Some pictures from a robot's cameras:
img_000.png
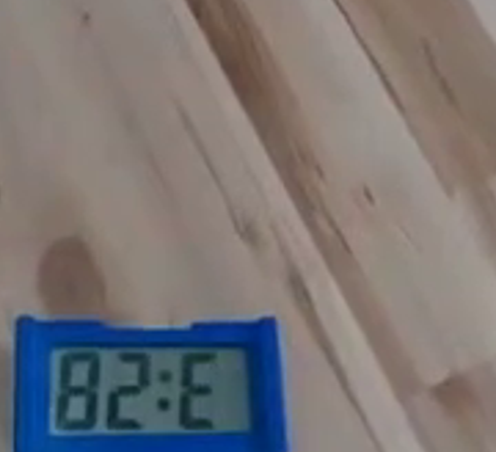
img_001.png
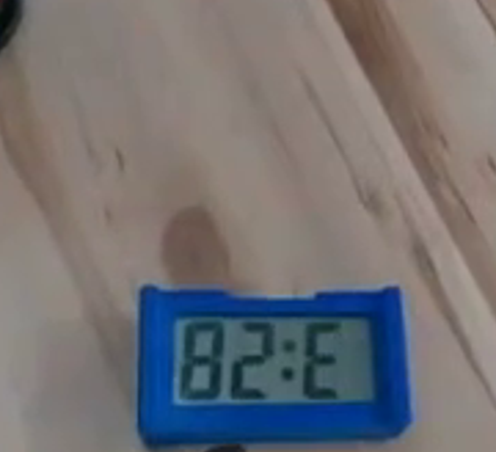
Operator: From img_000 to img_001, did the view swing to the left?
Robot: yes
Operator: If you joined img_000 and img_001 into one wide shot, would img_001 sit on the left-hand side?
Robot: yes
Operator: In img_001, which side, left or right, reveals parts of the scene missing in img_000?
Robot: left
